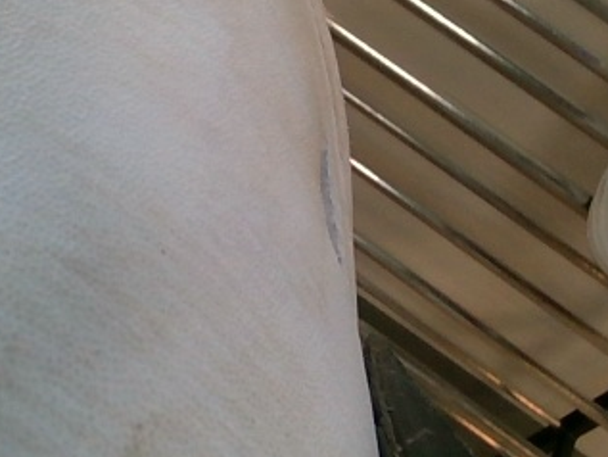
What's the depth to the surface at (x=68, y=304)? About 5.7 cm from the camera.
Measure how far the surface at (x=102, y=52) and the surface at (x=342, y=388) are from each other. Estimated: 3.9 cm.
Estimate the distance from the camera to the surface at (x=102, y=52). Estimated at 6.3 cm.
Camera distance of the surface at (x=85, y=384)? The camera is 5.7 cm from the surface at (x=85, y=384).
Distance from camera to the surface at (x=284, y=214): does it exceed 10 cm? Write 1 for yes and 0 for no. 0
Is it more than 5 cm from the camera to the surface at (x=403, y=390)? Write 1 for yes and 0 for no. 1
